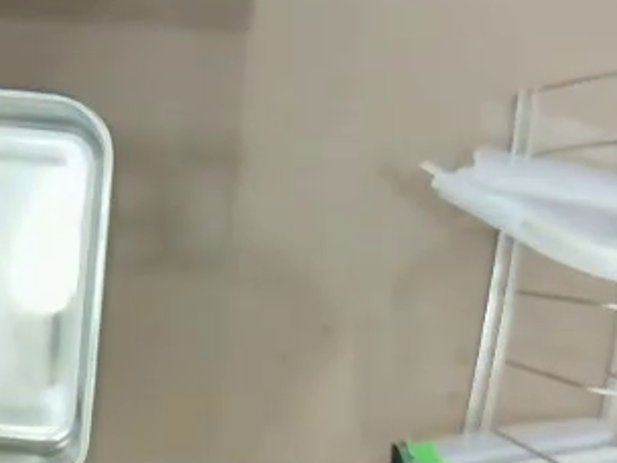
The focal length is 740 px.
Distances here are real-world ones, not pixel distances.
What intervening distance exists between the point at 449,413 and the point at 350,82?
0.187m

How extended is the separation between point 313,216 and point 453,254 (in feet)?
0.263

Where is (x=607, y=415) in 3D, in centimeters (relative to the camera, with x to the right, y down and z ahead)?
(18.4, 10.6, 41.4)

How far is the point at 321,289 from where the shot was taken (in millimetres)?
384

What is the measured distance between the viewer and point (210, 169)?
377 mm

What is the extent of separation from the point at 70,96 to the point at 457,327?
0.241 metres

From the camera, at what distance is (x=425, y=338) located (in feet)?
1.290

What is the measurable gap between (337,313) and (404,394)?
0.058 meters

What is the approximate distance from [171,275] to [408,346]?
0.433ft

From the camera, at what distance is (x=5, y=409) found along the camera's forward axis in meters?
0.351

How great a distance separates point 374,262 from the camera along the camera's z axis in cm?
39.0

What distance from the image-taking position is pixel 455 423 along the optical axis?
0.394 metres

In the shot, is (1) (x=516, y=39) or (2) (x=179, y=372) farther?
(1) (x=516, y=39)

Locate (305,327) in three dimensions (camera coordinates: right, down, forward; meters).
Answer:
(-0.001, 0.050, 0.382)

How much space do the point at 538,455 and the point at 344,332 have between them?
14.0 centimetres

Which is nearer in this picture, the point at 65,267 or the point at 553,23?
the point at 65,267

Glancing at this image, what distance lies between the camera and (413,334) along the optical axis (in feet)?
1.287

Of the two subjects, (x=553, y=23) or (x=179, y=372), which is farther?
(x=553, y=23)

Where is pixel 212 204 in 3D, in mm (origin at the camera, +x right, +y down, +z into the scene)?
(-49, -14, 376)

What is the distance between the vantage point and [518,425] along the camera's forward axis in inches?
15.81

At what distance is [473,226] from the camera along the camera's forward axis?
0.401 m
